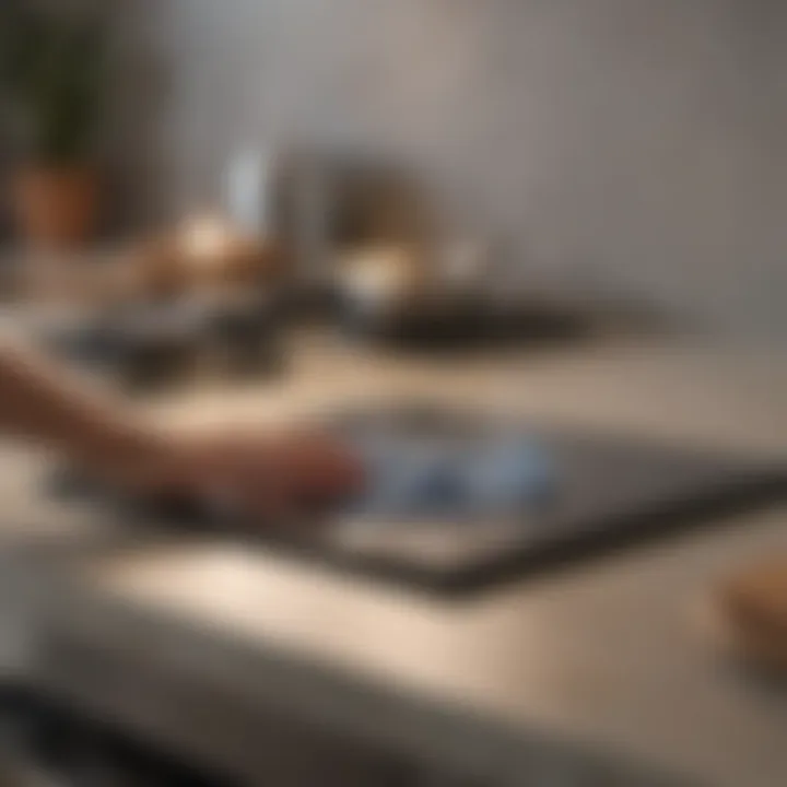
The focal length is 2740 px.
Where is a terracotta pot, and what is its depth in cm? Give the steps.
Pixel: (57, 206)
Edge pixels: (15, 210), (97, 200)
Span in the image = √((97 - 15)² + (210 - 200)²) = 83 px
Actual span ≈ 12.5 cm
Distance from the camera = focal length × actual span / span in the image = 2740 × 12.5 / 83 = 412.7 cm
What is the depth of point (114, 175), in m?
4.265
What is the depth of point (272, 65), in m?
3.959
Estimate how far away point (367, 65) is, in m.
3.806
